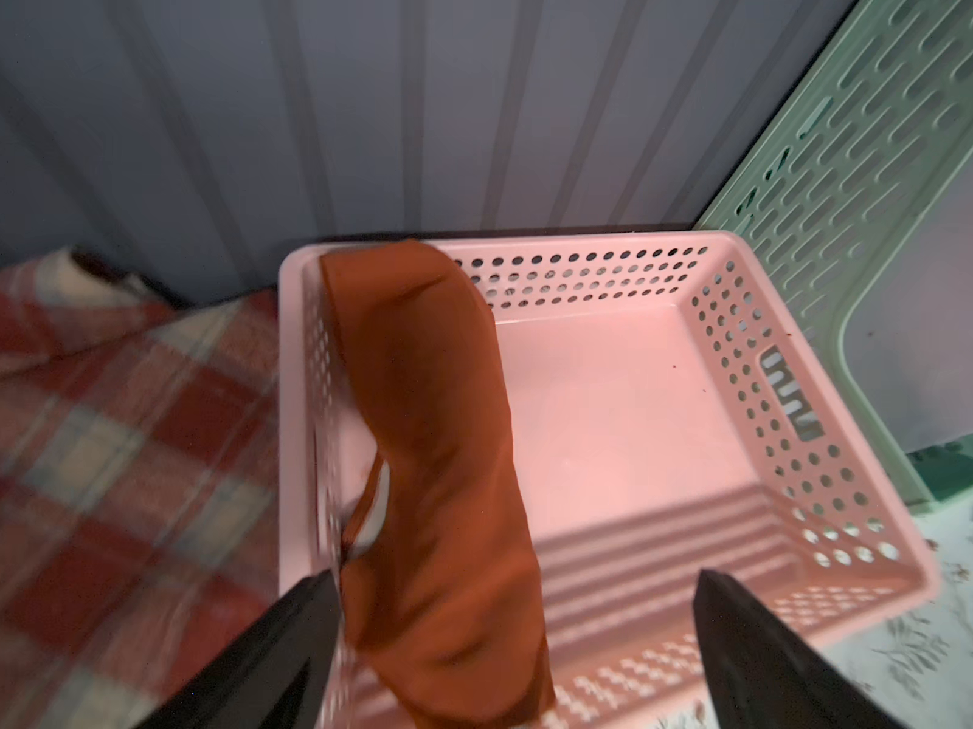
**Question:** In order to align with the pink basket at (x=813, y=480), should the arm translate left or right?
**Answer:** Right.

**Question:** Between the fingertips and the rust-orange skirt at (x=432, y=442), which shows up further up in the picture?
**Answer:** The rust-orange skirt at (x=432, y=442).

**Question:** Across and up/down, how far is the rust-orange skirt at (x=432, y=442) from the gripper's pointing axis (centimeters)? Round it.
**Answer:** Left 4 cm, then down 5 cm.

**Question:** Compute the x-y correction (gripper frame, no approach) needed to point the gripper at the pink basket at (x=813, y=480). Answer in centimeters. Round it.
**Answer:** Right 21 cm, then down 11 cm.

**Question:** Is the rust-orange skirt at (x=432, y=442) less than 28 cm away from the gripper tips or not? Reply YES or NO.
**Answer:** YES.

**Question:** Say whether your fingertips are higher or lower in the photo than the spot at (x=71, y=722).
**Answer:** Higher.

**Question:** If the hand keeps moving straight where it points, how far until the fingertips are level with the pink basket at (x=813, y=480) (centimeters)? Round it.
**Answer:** 15 cm.

